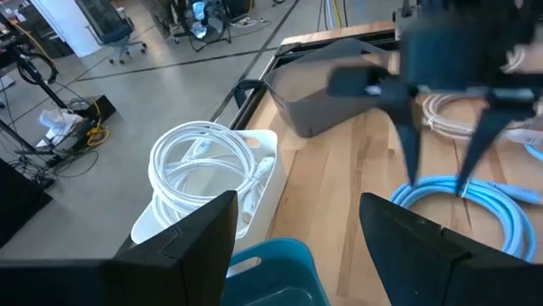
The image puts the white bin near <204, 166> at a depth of 0.40 m.
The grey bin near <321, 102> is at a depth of 0.46 m.
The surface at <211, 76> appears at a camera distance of 3.10 m.
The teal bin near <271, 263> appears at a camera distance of 0.27 m.
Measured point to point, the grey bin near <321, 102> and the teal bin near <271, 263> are 0.28 m apart.
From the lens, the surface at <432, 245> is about 0.07 m away.
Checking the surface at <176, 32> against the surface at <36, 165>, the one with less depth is the surface at <36, 165>.
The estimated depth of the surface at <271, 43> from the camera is 3.31 m.
